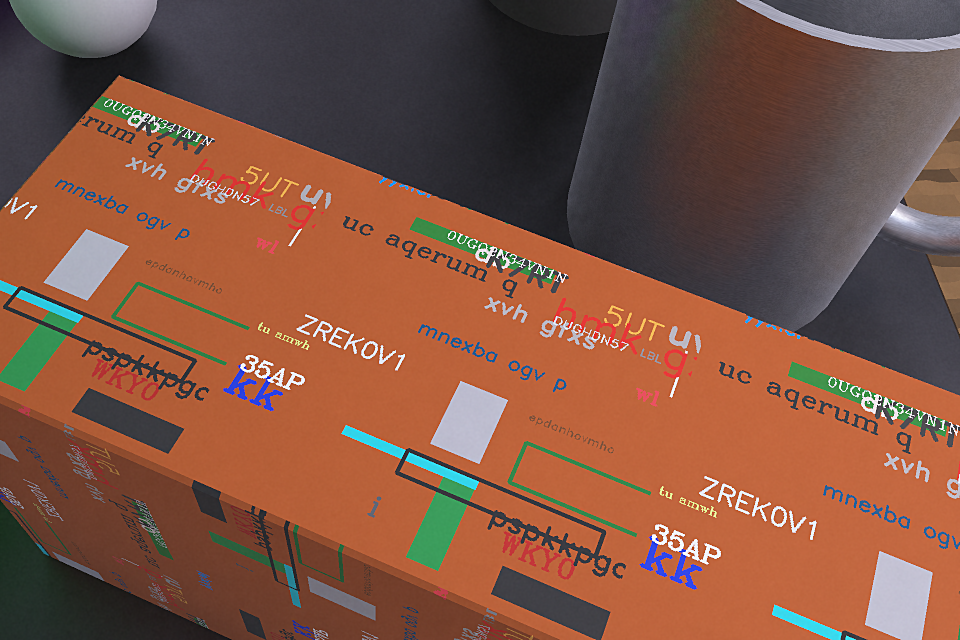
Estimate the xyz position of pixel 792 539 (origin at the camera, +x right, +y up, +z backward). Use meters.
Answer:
(0.043, -0.030, -0.140)

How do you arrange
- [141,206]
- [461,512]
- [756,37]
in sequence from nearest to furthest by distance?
[461,512], [141,206], [756,37]

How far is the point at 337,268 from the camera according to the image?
15.7cm

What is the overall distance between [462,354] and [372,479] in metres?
0.024

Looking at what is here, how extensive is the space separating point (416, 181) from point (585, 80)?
0.066m

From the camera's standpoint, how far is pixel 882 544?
14.1 centimetres

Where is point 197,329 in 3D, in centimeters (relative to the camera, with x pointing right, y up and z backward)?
(-4.2, -0.1, -15.0)

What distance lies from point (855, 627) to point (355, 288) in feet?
0.280

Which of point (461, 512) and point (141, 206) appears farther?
point (141, 206)

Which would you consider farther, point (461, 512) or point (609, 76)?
point (609, 76)

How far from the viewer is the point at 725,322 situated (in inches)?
6.24

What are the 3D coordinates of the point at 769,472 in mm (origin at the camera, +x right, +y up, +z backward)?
(41, -22, -145)

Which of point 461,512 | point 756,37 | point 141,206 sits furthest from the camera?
point 756,37

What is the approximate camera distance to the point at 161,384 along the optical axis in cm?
14.4

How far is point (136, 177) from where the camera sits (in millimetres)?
163

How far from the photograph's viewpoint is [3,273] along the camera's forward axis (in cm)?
15.2

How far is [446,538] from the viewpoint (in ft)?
0.446

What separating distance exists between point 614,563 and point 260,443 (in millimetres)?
51

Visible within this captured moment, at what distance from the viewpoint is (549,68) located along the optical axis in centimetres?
30.9

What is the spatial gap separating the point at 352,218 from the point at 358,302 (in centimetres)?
1.6

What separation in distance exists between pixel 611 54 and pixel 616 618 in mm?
137

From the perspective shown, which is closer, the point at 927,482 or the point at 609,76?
the point at 927,482

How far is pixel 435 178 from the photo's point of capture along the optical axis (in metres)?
0.282
